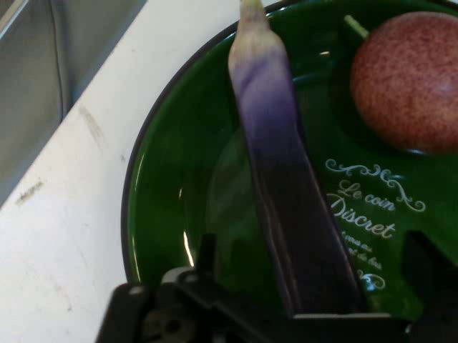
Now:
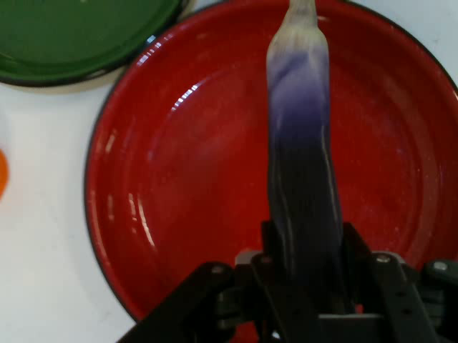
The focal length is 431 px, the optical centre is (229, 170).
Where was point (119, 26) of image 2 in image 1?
out of view
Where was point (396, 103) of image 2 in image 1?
out of view
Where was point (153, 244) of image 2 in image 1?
out of view
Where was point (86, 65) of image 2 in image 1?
out of view
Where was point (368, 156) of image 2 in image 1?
out of view
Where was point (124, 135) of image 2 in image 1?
out of view
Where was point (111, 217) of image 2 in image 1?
out of view
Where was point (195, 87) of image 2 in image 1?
out of view
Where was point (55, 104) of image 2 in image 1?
out of view
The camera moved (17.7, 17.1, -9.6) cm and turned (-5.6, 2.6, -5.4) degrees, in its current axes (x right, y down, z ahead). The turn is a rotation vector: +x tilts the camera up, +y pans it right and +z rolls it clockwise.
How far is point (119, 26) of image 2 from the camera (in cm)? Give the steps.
Match in image 1: out of view, so can't triangulate
Estimated depth ≈ 31.5 cm
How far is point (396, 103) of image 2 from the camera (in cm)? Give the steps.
Match in image 1: out of view, so can't triangulate
Estimated depth ≈ 29.8 cm
